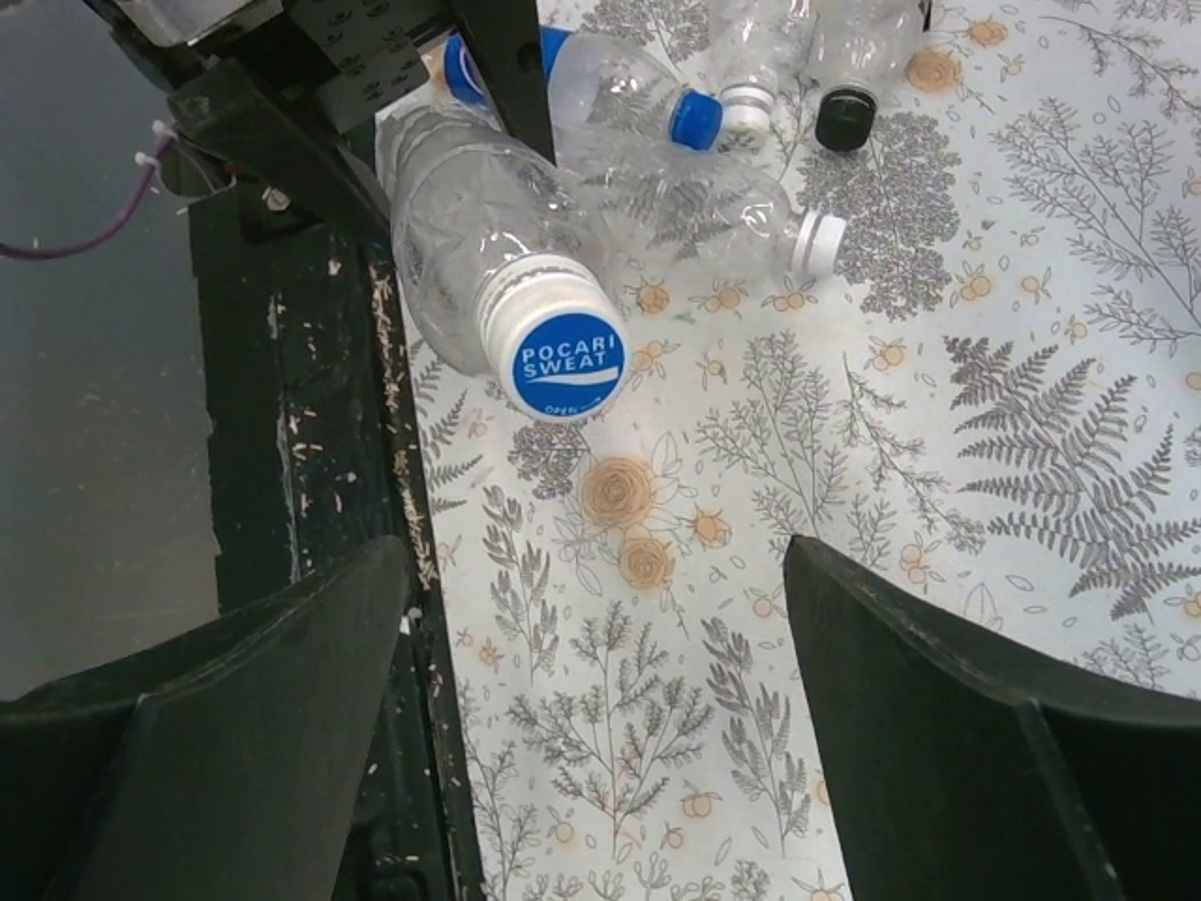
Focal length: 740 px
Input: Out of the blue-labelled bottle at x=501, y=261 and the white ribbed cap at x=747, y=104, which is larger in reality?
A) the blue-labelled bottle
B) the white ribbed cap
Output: A)
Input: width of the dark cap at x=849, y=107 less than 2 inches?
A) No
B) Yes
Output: B)
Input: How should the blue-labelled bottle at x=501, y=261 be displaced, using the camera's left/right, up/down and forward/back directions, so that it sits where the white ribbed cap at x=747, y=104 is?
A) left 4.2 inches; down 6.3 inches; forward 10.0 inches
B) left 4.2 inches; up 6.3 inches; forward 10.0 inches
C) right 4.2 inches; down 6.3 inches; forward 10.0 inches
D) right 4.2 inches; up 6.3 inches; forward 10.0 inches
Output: D)
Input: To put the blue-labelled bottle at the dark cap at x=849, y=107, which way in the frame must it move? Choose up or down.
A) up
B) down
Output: A)
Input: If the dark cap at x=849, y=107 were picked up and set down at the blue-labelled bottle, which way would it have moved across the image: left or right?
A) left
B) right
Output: A)
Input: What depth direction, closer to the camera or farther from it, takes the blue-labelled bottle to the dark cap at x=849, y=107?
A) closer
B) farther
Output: B)
